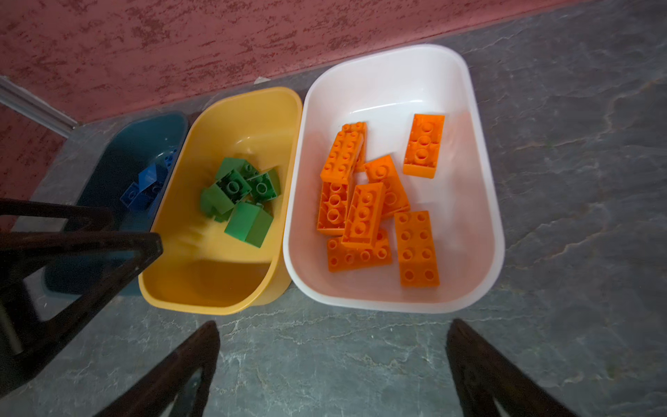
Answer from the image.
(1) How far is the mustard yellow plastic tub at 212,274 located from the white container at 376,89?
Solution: 29.2 cm
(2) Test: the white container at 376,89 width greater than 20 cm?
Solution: no
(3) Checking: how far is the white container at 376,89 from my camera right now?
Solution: 28.7 cm
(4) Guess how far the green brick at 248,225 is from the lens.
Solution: 26.0 cm
